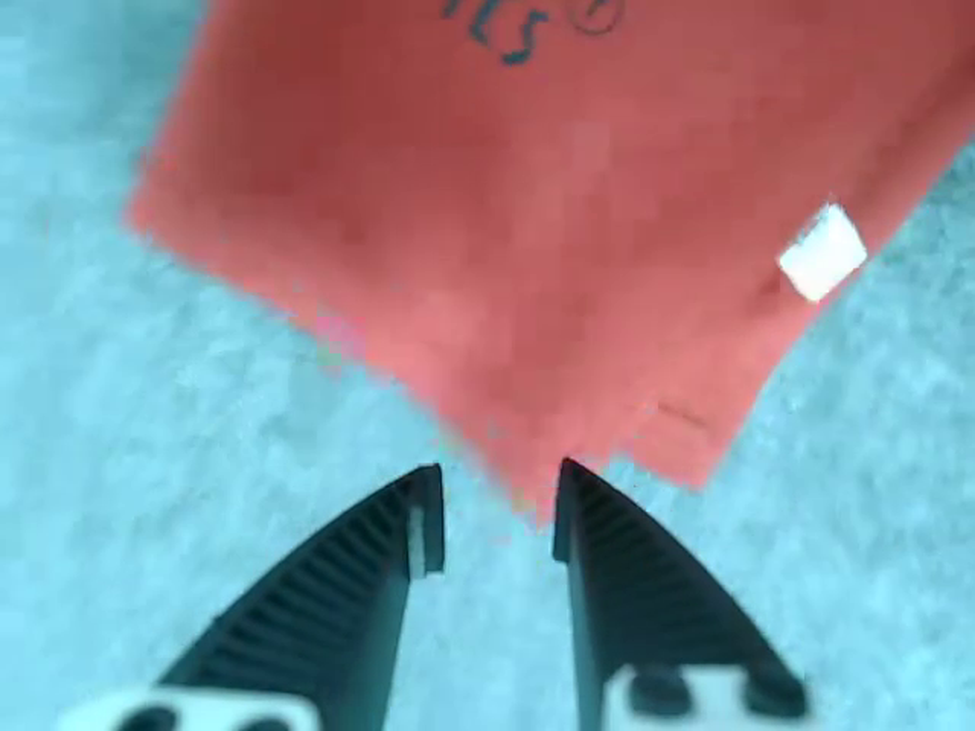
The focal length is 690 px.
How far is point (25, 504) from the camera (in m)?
0.211
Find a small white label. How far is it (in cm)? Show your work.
Pixel: (823, 253)
Edges: (801, 232), (846, 276)
Span in pixels = sqrt((846 - 801)**2 + (276 - 232)**2) = 63 px
True span ~ 1.6 cm
Distance from the camera = focal length * true span / span in pixels = 690 * 1.6 / 63 = 17.5 cm
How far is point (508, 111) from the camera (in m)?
0.158
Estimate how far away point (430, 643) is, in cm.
22.7
